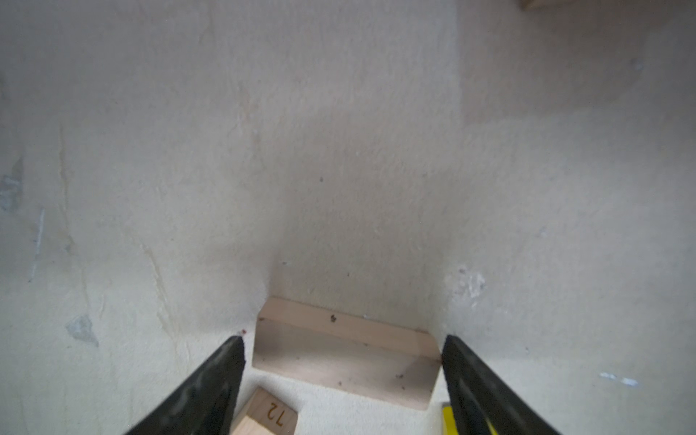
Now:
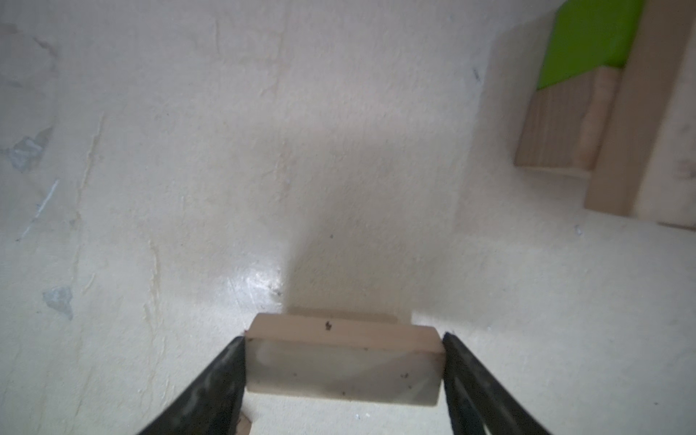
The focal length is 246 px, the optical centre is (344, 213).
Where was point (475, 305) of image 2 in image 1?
[518, 209]
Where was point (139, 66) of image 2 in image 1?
[75, 61]
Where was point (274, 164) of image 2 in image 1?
[236, 117]
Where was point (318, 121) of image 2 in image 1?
[267, 49]
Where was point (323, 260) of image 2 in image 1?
[320, 210]
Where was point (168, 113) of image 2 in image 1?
[116, 101]
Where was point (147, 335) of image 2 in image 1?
[169, 344]
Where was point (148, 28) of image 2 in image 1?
[69, 16]
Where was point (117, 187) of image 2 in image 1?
[95, 199]
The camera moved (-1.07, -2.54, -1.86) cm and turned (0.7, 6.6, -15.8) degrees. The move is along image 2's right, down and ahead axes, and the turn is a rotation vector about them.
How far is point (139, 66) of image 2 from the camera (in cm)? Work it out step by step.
Same point in image 1: (75, 61)
Lens distortion: small, but non-square pixels can throw off triangulation
Estimated depth ≈ 10.5 cm
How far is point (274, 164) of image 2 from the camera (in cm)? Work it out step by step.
Same point in image 1: (236, 117)
Lens distortion: small
With the camera's turn undone = (236, 117) rotated by (-0.7, -6.6, 15.8) degrees = (234, 85)
Shift in y = 85 − 164 = -79 px
Pixels from centre = 85 − 213 = -128 px
Depth = (focal length × move down − pixels from centre × move ahead) ÷ shift = (246 × (-2.54) − (-128) × (-1.86)) ÷ (-79) = (-624.84 − 238.08) ÷ (-79) = -862.92 ÷ (-79) = 10.9 cm
